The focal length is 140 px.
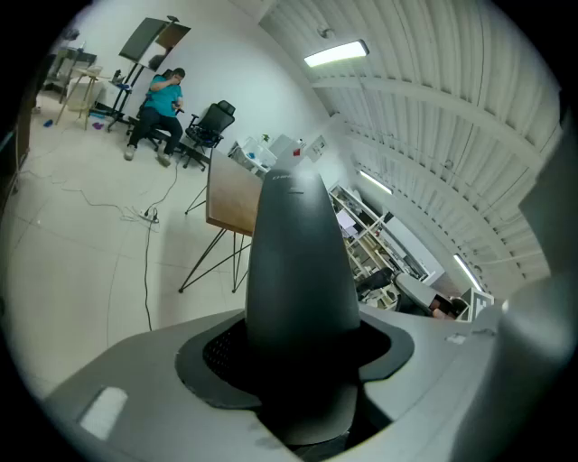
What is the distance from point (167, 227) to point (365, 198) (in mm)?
5054

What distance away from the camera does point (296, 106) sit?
203.2 centimetres

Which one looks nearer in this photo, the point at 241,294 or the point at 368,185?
the point at 241,294

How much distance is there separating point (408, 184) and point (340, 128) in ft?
6.545

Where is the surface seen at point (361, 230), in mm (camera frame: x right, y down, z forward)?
(2222, -48, 4010)

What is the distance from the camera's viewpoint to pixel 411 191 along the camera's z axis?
242.7 centimetres

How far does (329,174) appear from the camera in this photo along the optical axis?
349.8 centimetres

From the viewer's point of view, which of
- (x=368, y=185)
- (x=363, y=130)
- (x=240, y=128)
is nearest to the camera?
(x=240, y=128)

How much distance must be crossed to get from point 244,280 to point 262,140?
247.5 centimetres

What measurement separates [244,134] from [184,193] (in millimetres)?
1580

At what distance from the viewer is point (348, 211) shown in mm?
3614

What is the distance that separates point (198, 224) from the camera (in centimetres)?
118.5

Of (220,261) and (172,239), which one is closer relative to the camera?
(172,239)

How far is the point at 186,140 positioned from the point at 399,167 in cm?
402.2

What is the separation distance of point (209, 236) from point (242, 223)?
921 millimetres

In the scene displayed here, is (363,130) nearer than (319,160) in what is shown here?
Yes

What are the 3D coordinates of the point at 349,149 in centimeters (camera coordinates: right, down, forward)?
(156.6, -222.3, 313.8)

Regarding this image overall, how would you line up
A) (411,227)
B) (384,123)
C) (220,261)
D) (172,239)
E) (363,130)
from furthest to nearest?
(411,227)
(363,130)
(384,123)
(220,261)
(172,239)

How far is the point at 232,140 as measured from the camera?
204.6 cm

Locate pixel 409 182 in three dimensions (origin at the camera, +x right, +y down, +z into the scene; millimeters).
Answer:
(2523, -1059, 2261)

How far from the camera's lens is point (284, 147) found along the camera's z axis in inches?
85.33

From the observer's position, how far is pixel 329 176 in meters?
3.539

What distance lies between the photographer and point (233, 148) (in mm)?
2159
